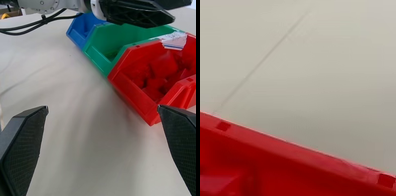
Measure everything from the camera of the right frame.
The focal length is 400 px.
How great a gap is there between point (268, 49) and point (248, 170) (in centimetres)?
26.3

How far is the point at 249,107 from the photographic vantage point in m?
0.364

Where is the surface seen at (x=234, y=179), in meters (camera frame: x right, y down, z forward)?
(-0.032, 0.042, 0.203)

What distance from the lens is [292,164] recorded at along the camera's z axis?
19.7 cm

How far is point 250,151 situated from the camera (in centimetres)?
20.7

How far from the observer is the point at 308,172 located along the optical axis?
0.638ft

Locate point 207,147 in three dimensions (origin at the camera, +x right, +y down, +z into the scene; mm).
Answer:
(-51, 27, 220)

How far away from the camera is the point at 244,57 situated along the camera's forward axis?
0.443 meters

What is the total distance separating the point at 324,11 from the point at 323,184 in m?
0.388

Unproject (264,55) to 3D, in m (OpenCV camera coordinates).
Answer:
(-0.038, -0.048, 0.446)

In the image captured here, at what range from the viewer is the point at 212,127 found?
0.709ft

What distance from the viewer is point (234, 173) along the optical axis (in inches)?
8.20

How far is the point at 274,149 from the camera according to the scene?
202 millimetres

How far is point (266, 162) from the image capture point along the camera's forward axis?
0.205 m
